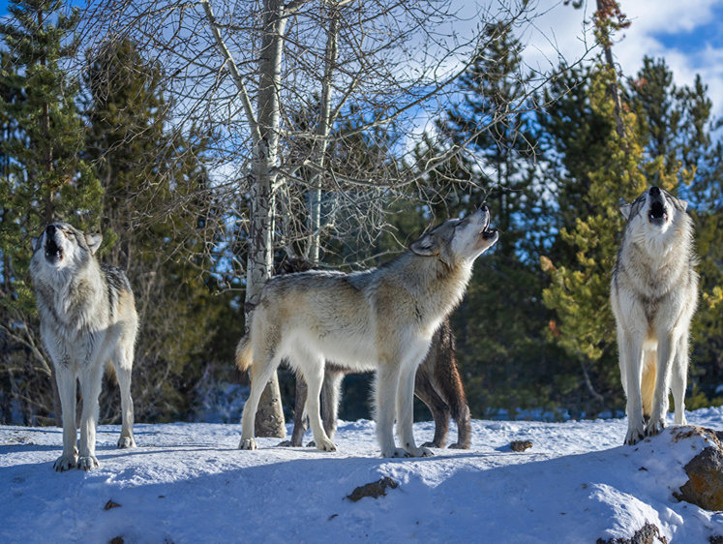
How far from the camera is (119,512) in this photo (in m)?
4.46

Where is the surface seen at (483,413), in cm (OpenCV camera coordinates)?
(346, 402, 1953)

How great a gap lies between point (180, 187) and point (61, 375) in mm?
4144

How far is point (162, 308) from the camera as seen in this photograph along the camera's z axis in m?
16.8

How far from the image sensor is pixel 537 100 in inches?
334

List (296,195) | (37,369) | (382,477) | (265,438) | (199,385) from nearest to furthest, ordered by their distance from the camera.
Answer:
(382,477) → (265,438) → (296,195) → (37,369) → (199,385)

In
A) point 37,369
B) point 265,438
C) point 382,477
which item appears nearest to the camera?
point 382,477

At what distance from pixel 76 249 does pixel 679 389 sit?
196 inches

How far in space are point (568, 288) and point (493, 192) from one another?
451 centimetres

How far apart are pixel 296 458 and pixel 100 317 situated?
1932 mm

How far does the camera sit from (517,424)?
34.7 ft

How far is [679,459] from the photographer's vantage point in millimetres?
4625

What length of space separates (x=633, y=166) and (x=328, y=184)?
9508mm

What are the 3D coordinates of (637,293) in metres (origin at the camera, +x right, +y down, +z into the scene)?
(2.07, 0.16, 5.16)

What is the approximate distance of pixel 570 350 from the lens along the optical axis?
17.1m

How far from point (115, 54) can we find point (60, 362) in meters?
3.77

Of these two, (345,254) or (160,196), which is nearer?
(160,196)

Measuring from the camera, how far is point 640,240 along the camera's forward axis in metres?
5.19

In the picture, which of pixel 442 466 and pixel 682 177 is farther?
pixel 682 177

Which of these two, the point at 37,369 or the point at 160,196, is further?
the point at 37,369

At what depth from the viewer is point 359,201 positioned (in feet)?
31.2

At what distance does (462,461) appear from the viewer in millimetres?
4973

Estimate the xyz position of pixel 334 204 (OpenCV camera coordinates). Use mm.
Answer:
(-361, -896, 9164)
